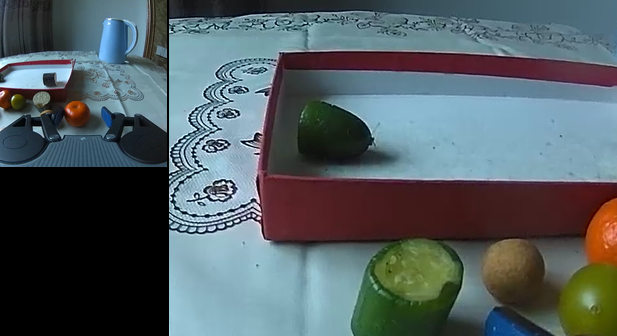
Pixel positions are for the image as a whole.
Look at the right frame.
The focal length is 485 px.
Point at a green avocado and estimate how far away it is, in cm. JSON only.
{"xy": [331, 130], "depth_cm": 26.5}
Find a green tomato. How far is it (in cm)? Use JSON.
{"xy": [601, 304], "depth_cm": 14.7}
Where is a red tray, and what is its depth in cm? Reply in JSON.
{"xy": [471, 209], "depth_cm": 20.6}
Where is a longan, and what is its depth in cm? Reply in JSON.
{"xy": [513, 271], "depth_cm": 17.6}
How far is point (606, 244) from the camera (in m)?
0.180
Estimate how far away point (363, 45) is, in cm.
50.2
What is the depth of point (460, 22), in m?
0.648
